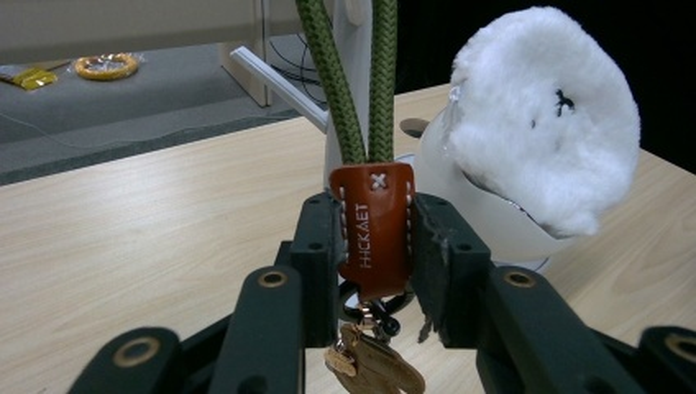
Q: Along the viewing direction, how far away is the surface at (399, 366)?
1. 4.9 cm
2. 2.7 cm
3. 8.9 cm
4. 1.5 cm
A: 3
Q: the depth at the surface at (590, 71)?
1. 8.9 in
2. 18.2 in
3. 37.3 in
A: 1
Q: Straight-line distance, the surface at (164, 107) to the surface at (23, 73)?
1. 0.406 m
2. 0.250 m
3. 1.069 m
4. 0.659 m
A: 4
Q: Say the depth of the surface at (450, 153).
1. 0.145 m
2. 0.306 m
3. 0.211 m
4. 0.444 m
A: 3
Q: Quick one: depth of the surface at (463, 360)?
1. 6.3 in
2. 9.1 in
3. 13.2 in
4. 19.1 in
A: 2
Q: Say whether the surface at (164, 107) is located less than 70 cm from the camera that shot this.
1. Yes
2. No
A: 2
